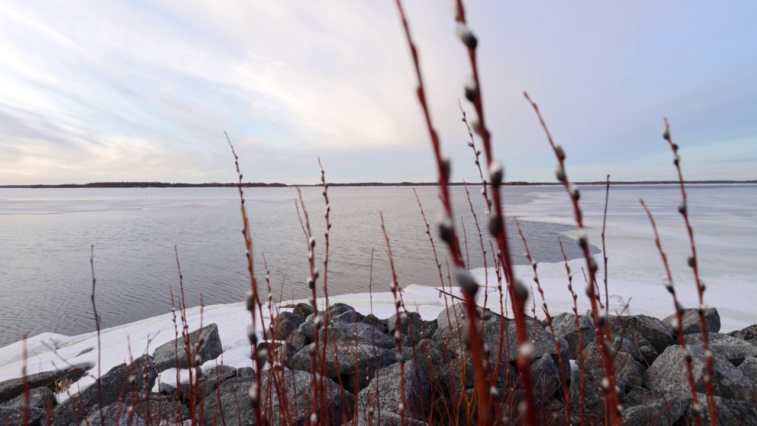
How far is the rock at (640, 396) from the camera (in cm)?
363.9
